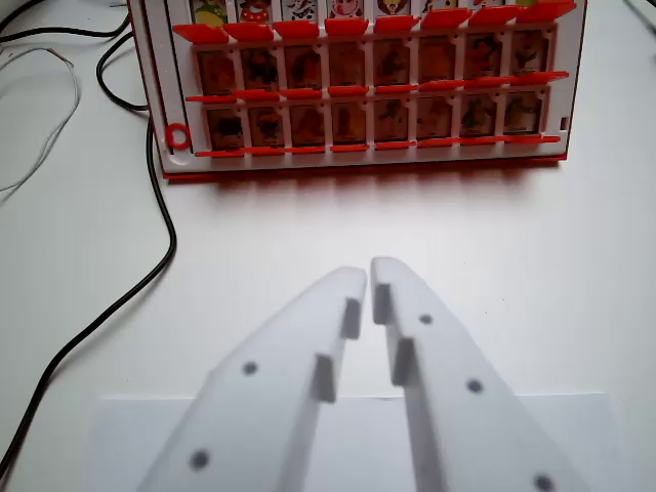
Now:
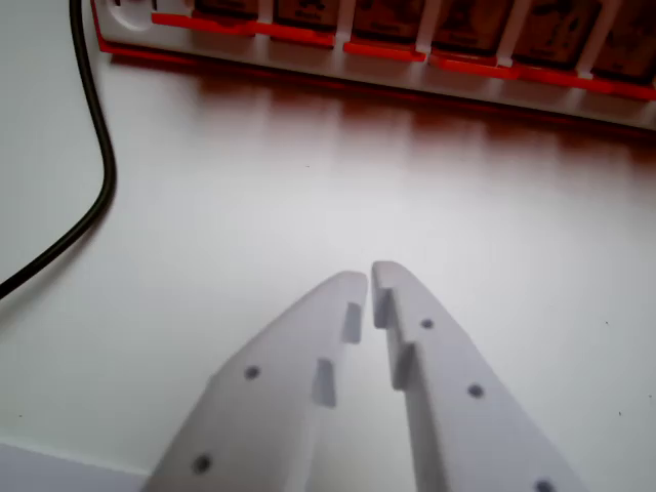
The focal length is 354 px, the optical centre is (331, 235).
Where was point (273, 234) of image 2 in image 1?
[267, 255]
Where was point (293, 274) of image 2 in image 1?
[281, 275]
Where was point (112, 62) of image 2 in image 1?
[169, 183]
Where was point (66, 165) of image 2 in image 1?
[145, 241]
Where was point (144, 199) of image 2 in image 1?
[190, 250]
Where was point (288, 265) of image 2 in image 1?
[278, 271]
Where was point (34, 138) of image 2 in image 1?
[125, 230]
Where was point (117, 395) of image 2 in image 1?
[181, 363]
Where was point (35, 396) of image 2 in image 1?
[129, 374]
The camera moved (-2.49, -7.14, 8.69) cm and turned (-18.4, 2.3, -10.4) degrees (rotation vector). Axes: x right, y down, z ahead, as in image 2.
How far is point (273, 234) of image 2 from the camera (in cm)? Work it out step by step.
Same point in image 1: (267, 255)
Lens distortion: small
Corrected for the turn = (267, 255) rotated by (18.4, -2.3, 10.4) degrees = (257, 125)
Parallax in y = 125 − 234 = -109 px
Pixels from centre = 125 − 235 = -110 px
Depth = (focal length × move down − pixels from centre × move ahead) / parallax = (354 × (-7.14) − (-110) × 8.69) / (-109) = (-2527.56 − (-955.9)) / (-109) = -1571.66 / (-109) = 14.4 cm
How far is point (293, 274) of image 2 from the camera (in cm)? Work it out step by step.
Same point in image 1: (281, 275)
Lens distortion: small
Corrected for the turn = (281, 275) rotated by (18.4, -2.3, 10.4) degrees = (269, 149)
Parallax in y = 149 − 274 = -125 px
Pixels from centre = 149 − 235 = -86 px
Depth = (focal length × move down − pixels from centre × move ahead) / parallax = (354 × (-7.14) − (-86) × 8.69) / (-125) = (-2527.56 − (-747.34)) / (-125) = -1780.22 / (-125) = 14.2 cm
